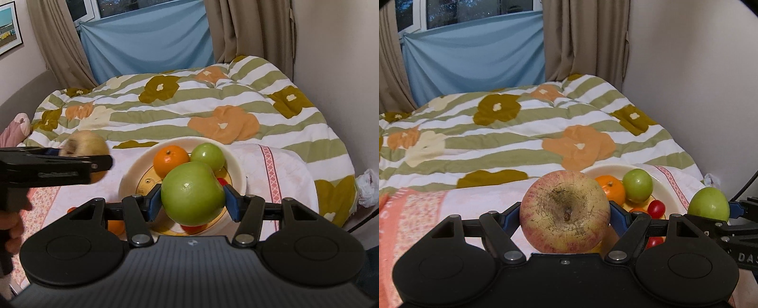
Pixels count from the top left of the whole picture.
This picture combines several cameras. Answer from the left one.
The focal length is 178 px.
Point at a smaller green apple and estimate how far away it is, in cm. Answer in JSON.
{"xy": [208, 155], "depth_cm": 26.7}
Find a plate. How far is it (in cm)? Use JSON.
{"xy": [133, 171], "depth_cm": 30.1}
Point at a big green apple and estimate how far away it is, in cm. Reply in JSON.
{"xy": [193, 193], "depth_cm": 11.2}
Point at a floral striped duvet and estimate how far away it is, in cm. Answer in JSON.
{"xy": [189, 104], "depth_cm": 79.7}
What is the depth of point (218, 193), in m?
0.12
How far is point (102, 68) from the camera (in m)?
1.41
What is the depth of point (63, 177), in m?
0.11
